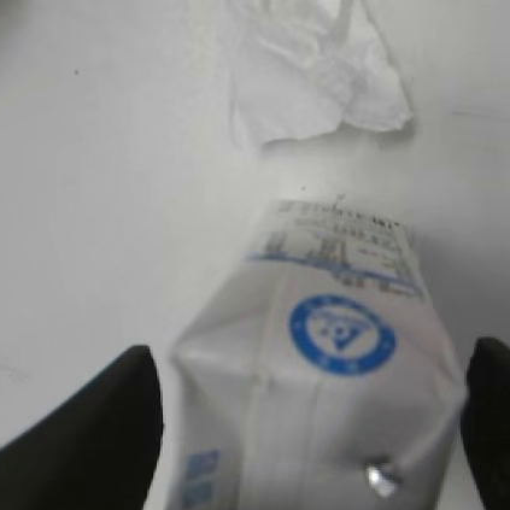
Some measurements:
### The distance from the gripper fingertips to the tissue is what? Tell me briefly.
roughly 7.1 cm

